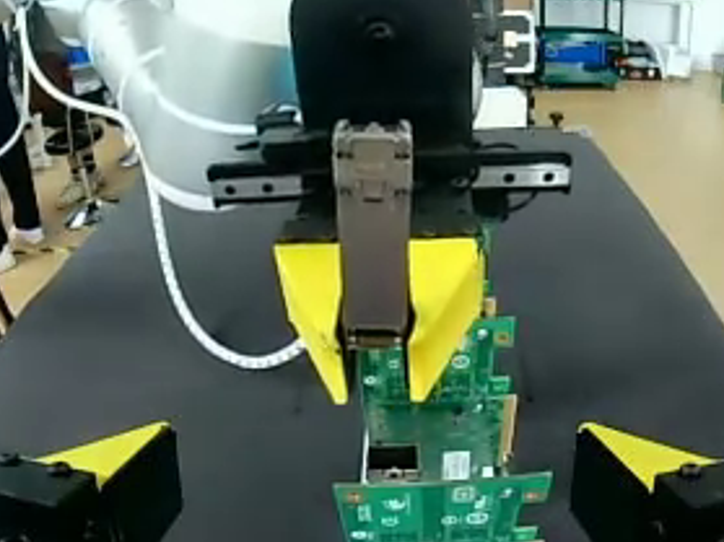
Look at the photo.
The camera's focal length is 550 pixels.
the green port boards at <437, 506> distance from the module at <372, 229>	9.8 centimeters
